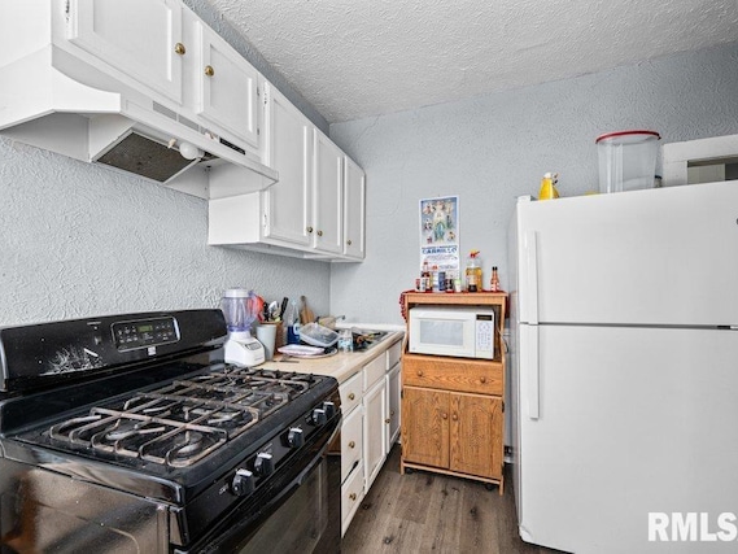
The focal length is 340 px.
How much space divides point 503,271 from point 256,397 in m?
1.96

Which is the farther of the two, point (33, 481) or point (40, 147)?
point (40, 147)

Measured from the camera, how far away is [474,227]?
2.54 meters

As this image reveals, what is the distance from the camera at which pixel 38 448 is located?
72 centimetres

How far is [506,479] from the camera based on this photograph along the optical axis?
7.28 feet

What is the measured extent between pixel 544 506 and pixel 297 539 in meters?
1.19

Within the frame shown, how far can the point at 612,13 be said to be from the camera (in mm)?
1738

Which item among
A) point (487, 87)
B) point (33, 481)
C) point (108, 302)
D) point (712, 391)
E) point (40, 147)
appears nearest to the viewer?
point (33, 481)

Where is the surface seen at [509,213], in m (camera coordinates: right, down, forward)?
(0.98, -0.45, 2.46)

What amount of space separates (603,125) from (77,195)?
2.82m

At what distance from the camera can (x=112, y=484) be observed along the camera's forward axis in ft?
2.10

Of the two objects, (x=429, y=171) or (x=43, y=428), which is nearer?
(x=43, y=428)

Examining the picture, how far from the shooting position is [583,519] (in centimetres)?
154

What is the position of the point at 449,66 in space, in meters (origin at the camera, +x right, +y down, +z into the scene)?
(0.49, -1.29, 2.13)

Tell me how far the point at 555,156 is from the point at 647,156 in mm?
671

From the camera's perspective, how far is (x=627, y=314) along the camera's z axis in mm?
1490

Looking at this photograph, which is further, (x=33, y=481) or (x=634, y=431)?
(x=634, y=431)

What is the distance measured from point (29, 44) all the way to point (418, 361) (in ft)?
6.91

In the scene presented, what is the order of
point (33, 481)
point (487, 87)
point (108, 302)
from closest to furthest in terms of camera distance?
point (33, 481), point (108, 302), point (487, 87)

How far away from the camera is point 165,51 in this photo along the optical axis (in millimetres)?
1075

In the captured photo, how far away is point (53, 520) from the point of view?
70 cm

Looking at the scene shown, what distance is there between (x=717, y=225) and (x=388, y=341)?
5.33ft

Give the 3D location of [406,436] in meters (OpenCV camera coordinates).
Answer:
(0.23, 1.01, 2.20)
